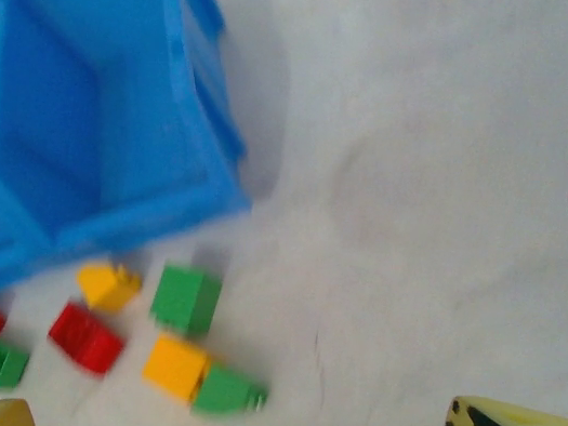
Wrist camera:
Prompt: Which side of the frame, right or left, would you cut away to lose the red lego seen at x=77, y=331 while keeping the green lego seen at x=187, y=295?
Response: left

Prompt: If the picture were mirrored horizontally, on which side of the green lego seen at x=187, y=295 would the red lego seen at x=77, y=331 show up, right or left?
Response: right

